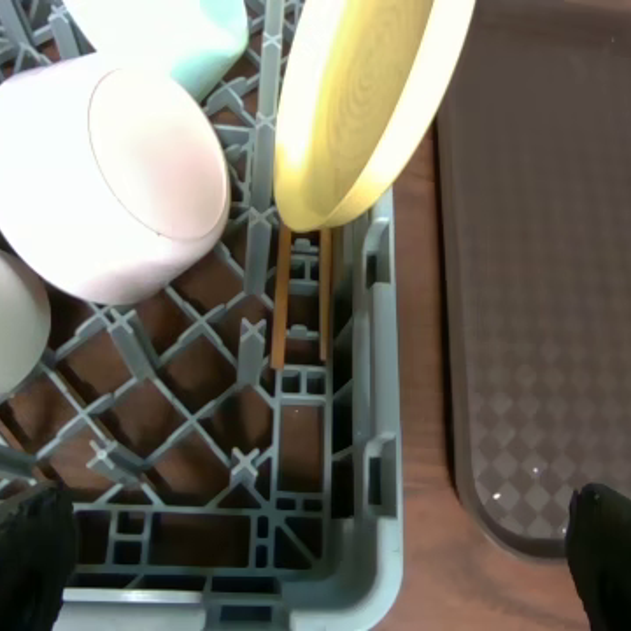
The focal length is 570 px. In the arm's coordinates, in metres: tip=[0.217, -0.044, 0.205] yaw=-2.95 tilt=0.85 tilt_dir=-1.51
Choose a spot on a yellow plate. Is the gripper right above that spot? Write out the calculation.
Yellow plate: at (375, 46)
Spot straight below the gripper: (252, 533)
Error right in the picture ≈ 0.047 m
Error up in the picture ≈ 0.234 m
Picture right, in the arm's axes = (cos(yaw), sin(yaw)) = (cos(-2.95), sin(-2.95)) = (-0.982, -0.190)
Picture up, in the arm's axes = (-sin(yaw), cos(yaw)) = (0.190, -0.982)
Move = error right × picture right + error up × picture up = 0.047 × (-0.982, -0.190) + 0.234 × (0.190, -0.982) = (-0.002, -0.239) m
Goal = tip + move = (0.217, -0.044) + (-0.002, -0.239) = (0.215, -0.283) m
Length of the move = √((-0.002)² + (-0.239)²) = 0.239 m
Lined up (within 0.02 m)? 0.239 ≥ 0.02, so no
